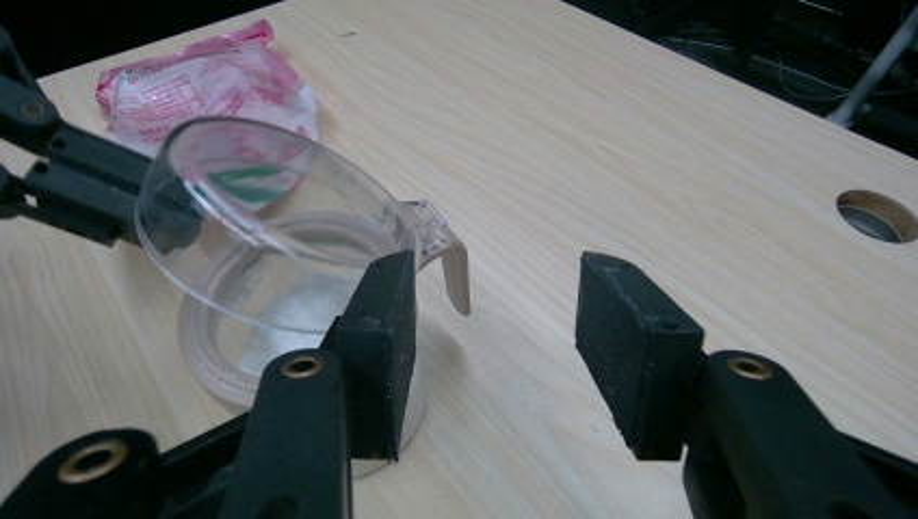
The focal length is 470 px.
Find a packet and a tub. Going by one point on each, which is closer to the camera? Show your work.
Packet: pixel (204, 89), depth ~ 34.2 cm
Tub: pixel (232, 334), depth ~ 16.1 cm
Depths: 16.1 < 34.2
Closer: tub
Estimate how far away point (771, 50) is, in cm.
164.5
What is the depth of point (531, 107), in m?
0.39
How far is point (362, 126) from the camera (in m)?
0.37
